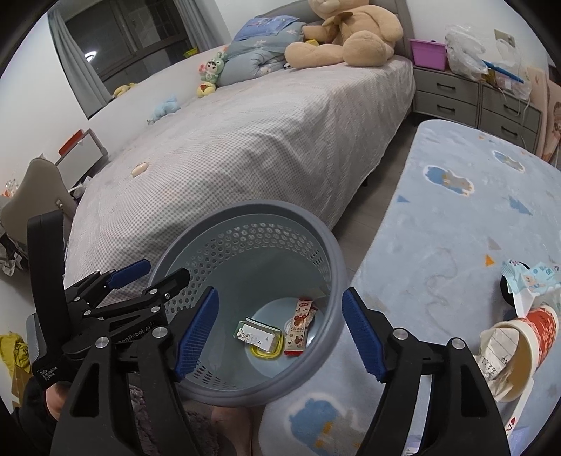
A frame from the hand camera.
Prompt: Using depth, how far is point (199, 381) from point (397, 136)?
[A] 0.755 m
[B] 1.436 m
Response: B

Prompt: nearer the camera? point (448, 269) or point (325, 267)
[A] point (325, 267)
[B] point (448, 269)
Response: B

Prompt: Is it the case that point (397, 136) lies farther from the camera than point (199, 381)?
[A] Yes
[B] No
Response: A

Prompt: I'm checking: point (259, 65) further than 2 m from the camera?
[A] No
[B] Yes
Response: A

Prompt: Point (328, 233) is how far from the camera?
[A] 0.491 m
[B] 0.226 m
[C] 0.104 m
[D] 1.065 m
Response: B

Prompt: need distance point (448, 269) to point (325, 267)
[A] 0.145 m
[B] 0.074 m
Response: A

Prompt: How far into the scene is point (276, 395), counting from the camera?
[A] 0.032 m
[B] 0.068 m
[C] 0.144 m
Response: C

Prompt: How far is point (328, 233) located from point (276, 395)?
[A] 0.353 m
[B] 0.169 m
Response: B

